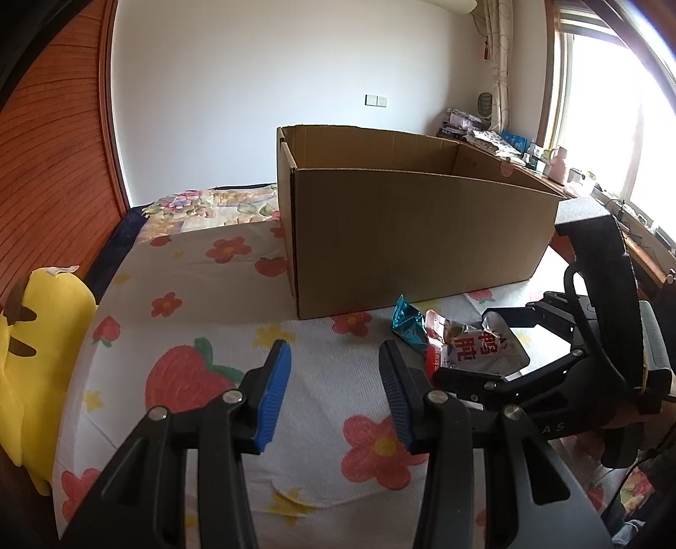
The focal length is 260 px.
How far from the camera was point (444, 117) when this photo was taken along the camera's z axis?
1.719 metres

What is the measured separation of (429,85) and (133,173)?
7.796ft

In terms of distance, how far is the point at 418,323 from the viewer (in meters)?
0.189

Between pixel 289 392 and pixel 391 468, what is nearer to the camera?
pixel 391 468

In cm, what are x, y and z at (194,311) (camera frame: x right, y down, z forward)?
(-12.6, 2.7, 20.6)

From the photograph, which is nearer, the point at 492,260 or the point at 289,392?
the point at 289,392

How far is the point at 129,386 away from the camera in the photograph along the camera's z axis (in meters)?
0.137

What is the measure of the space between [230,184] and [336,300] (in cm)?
186.2

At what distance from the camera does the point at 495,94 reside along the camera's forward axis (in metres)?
1.281

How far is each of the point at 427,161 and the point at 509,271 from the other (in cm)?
23.1

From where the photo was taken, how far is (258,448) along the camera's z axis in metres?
0.063

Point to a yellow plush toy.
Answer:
(38, 346)

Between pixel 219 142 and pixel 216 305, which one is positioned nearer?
pixel 216 305

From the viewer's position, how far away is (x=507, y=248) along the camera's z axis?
0.216m

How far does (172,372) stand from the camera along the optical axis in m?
0.156

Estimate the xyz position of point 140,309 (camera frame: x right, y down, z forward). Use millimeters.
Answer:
(-188, 28, 198)

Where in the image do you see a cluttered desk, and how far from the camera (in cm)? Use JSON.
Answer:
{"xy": [507, 144], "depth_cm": 136.9}

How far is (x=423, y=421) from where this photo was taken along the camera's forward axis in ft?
0.226

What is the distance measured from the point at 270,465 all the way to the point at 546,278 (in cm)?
38.9

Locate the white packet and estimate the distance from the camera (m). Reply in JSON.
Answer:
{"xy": [473, 346], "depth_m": 0.175}
